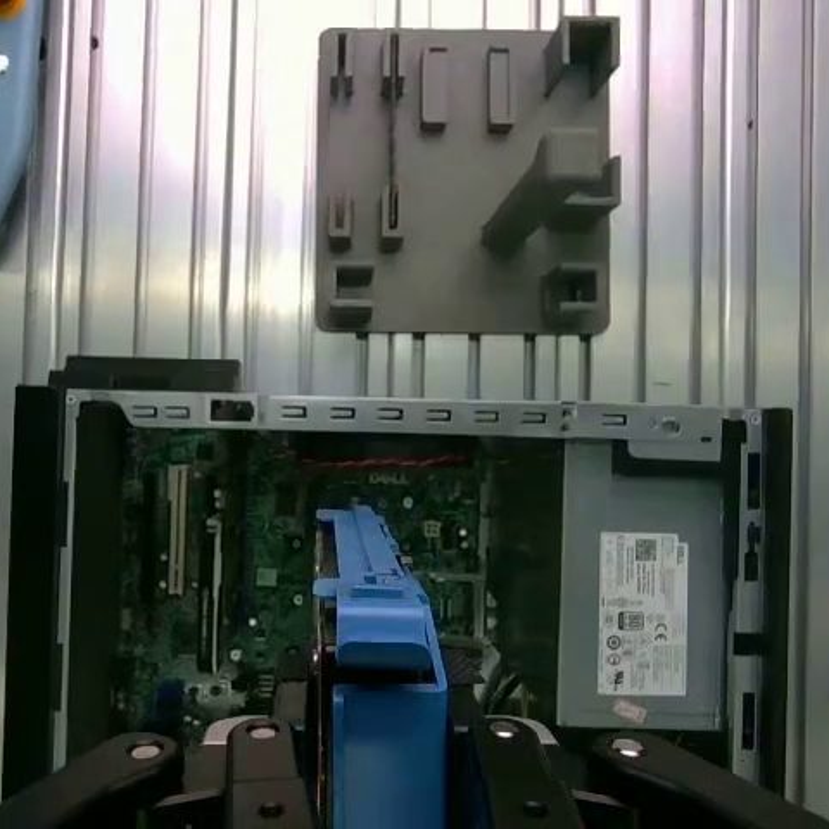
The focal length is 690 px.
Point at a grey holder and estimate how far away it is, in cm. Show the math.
Position in the image: (470, 180)
Endpoints: (319, 174), (619, 176)
Size in the image = sqrt((619 - 319)^2 + (176 - 174)^2) = 300 px
Actual size: about 20.3 cm
Distance = focal length * actual size / size in the image = 690 * 20.3 / 300 = 46.7 cm
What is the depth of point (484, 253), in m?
0.485
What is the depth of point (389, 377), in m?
0.491
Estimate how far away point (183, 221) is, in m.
0.494
